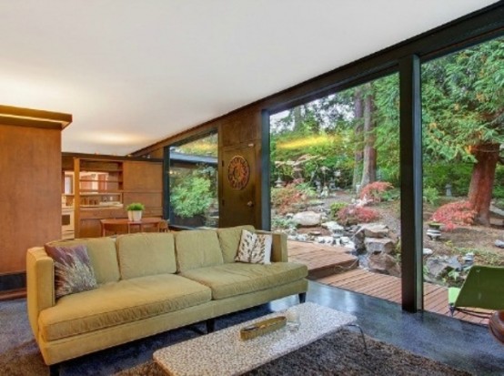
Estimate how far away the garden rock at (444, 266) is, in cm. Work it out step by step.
Edge pixels: (423, 267), (461, 267)
Actual size ≈ 39.1 cm
Apparent size = 461 - 423 = 38 px
Focal length ≈ 320 px
Depth = focal length * actual size / apparent size = 320 * 39.1 / 38 = 329.3 cm
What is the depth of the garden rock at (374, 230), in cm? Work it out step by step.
Edge pixels: (360, 229), (389, 229)
Actual size ≈ 35.3 cm
Apparent size = 389 - 360 = 29 px
Depth = focal length * actual size / apparent size = 320 * 35.3 / 29 = 389.5 cm
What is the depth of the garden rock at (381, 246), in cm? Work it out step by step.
Edge pixels: (364, 245), (395, 245)
Actual size ≈ 37.3 cm
Apparent size = 395 - 364 = 31 px
Depth = focal length * actual size / apparent size = 320 * 37.3 / 31 = 385.0 cm
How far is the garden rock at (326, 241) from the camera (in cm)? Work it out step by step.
Edge pixels: (315, 238), (335, 242)
Actual size ≈ 30.0 cm
Apparent size = sqrt((335 - 315)^2 + (242 - 238)^2) = 20 px
Depth = focal length * actual size / apparent size = 320 * 30.0 / 20 = 480.0 cm
